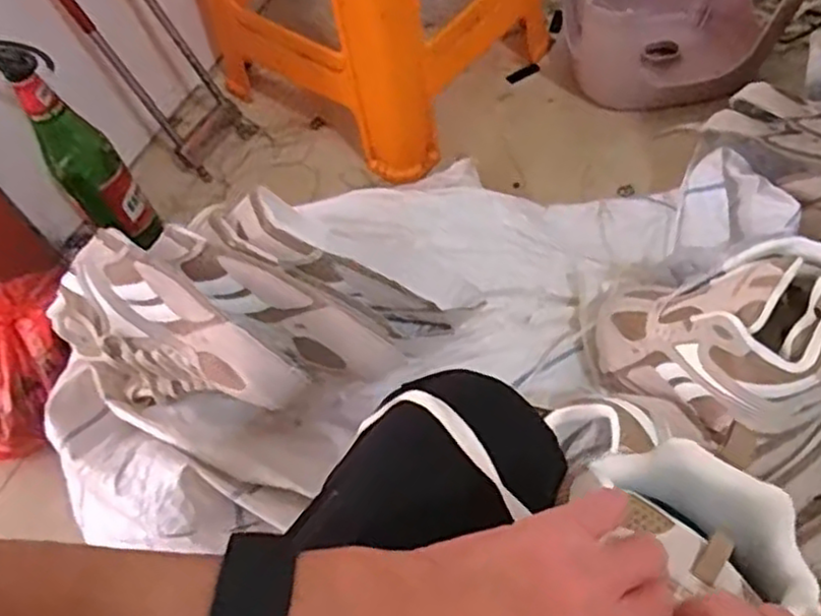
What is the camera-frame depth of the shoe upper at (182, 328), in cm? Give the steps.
Edge pixels: (49, 312), (307, 382)
Physical span parallel to the image plane ≈ 23.0 cm
Span in pixels = √((307 − 49)² + (382 − 312)²) = 267 px
Focal length ≈ 720 px
Distance = focal length × physical span / span in pixels = 720 × 23.0 / 267 = 62.0 cm
